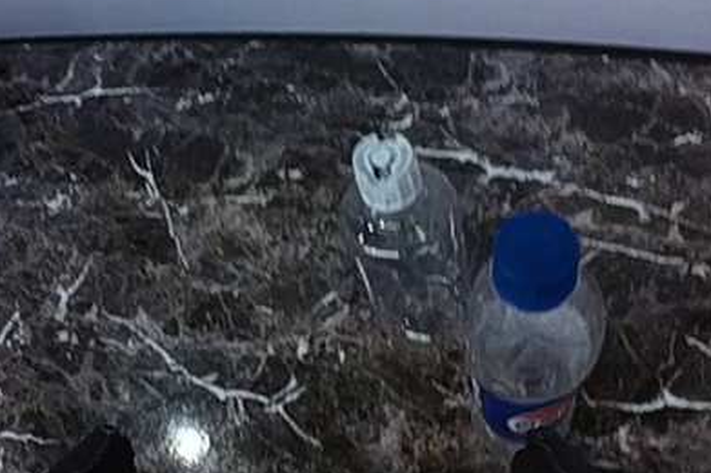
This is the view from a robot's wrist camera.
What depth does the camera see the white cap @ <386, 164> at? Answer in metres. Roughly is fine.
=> Depth: 0.30 m.
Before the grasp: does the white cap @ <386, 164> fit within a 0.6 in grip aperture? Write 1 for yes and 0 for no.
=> 0
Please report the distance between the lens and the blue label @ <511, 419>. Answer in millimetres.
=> 274 mm.
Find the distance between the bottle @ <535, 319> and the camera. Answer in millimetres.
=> Around 211 mm.
